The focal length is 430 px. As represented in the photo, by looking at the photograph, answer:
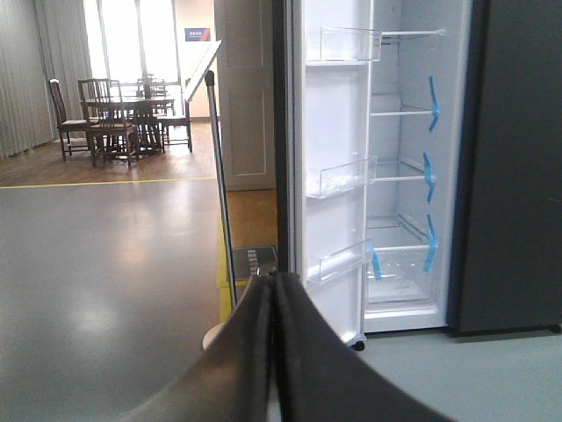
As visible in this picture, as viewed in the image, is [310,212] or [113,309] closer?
[310,212]

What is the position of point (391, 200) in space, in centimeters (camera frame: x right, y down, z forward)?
(55.6, 3.7, 202.0)

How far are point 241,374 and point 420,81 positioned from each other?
6.119 feet

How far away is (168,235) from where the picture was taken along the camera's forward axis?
9.564ft

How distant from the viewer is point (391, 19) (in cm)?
191.7

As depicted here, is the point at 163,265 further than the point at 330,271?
Yes

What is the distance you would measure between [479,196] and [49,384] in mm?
1655

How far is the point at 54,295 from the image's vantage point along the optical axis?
7.093 ft

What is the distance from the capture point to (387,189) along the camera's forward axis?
2002 millimetres

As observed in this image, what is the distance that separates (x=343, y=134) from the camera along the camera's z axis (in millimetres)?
1384

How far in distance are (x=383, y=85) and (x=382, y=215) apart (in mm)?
596

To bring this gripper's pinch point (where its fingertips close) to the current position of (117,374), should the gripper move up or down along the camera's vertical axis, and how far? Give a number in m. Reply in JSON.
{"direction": "down", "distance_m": 0.623}

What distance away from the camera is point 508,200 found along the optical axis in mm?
1555

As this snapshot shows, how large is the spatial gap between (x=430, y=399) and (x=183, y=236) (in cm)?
185.8

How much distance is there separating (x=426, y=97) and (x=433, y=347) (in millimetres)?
967

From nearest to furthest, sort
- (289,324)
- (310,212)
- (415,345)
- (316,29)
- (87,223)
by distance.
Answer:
1. (289,324)
2. (316,29)
3. (310,212)
4. (415,345)
5. (87,223)

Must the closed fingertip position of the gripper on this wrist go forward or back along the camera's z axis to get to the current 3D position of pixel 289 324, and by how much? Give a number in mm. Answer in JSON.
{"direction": "back", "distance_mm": 40}

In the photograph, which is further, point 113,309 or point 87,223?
point 87,223

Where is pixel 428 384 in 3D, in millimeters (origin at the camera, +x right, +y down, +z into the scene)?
(534, 652, 1487)

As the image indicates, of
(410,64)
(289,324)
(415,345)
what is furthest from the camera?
(410,64)

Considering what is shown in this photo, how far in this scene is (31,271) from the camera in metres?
2.46

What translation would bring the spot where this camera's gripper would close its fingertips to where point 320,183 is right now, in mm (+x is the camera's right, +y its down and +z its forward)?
(156, -58, 1243)

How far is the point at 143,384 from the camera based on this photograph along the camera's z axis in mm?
1512

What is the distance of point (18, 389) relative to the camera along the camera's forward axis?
151.5 cm

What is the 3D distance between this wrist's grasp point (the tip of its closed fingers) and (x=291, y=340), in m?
0.04

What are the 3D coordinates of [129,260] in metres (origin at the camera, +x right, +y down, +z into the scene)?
(-0.820, 0.398, 2.531)

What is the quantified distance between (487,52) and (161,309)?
5.422 feet
